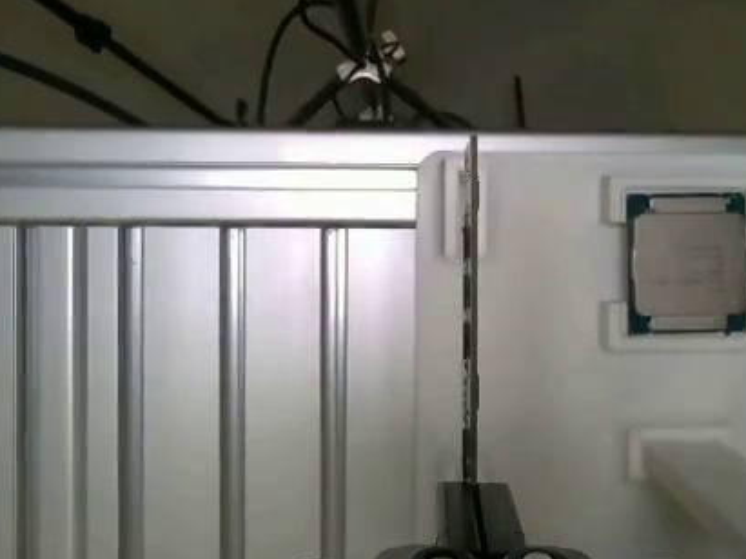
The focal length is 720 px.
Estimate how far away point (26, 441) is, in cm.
27.5
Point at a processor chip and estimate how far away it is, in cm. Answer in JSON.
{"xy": [687, 238], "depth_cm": 26.2}
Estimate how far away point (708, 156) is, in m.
0.276
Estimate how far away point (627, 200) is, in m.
0.265
